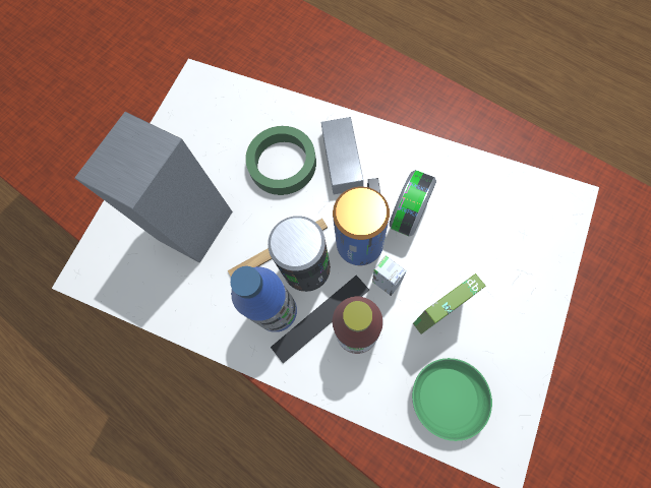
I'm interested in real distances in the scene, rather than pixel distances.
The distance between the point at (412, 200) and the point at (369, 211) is 74 mm.
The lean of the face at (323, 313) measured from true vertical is 90°.
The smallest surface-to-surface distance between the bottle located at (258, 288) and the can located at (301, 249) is 10 mm.
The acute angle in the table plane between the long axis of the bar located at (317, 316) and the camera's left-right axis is 40°.
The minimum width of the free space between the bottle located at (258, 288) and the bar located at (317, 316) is 5 mm.
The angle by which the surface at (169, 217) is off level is 90°.
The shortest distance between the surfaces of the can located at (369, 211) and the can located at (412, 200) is 8 mm.
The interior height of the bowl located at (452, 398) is 20 mm.
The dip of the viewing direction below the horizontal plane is 72°.
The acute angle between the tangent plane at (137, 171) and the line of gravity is 90°.
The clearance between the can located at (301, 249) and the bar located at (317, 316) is 19 mm.
